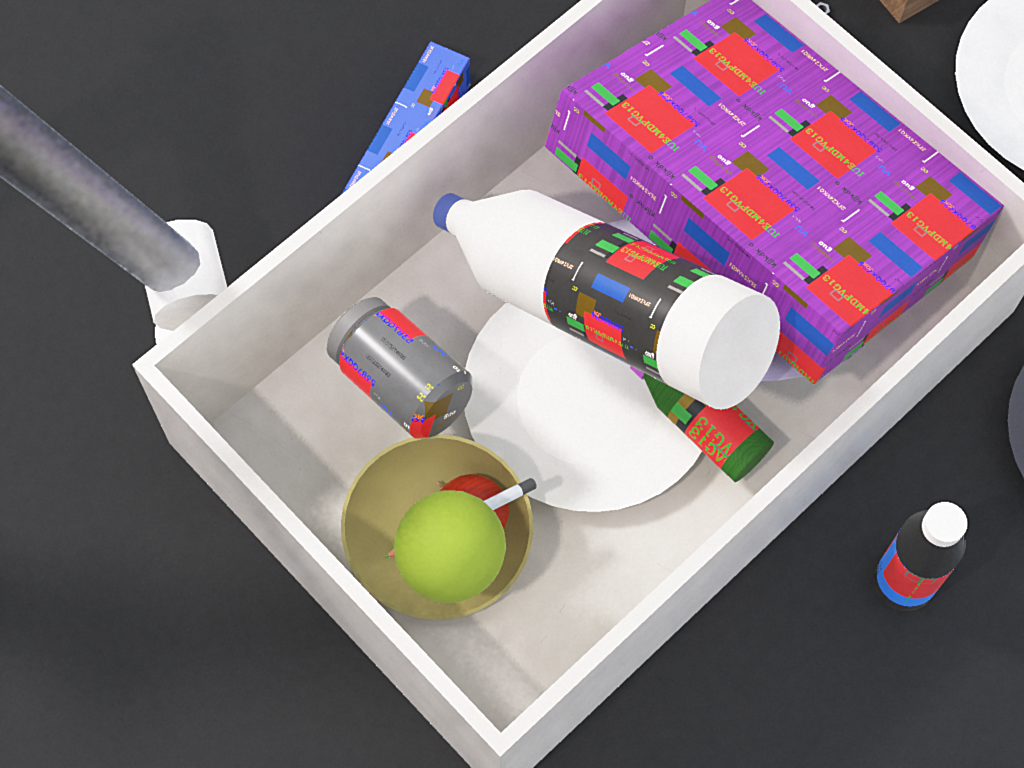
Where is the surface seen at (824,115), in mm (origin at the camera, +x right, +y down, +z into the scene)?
(249, -214, 1516)

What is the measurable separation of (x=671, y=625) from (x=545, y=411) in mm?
219

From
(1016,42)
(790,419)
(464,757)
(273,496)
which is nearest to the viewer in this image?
(273,496)

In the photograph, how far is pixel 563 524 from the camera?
154.5cm

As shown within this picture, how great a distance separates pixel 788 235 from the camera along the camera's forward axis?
1.43 m

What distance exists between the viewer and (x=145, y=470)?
1.56 meters

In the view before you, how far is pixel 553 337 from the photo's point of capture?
1.60m

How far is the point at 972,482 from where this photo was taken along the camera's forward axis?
1.56m

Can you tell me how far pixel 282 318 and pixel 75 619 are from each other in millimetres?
291

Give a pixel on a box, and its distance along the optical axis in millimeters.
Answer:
[772,176], 1465 millimeters

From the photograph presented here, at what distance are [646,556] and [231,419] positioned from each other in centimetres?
36.1

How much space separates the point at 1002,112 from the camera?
168.4 centimetres

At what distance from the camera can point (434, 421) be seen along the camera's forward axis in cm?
144.8

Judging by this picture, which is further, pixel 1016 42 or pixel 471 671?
pixel 1016 42

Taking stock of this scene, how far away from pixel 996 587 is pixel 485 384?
445mm

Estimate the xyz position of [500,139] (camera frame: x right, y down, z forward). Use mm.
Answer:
(-10, -205, 1591)

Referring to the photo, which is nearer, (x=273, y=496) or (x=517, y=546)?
(x=273, y=496)

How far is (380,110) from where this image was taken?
1691mm
